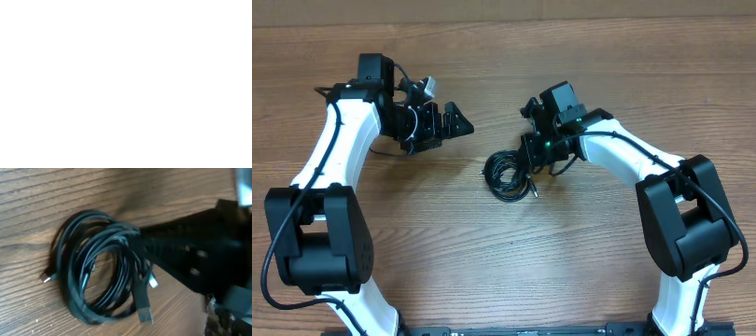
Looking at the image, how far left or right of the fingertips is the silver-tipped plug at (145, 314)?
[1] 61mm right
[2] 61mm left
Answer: [1] 61mm right
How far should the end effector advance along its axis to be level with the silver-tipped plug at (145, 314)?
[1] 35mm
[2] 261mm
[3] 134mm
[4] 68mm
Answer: [3] 134mm
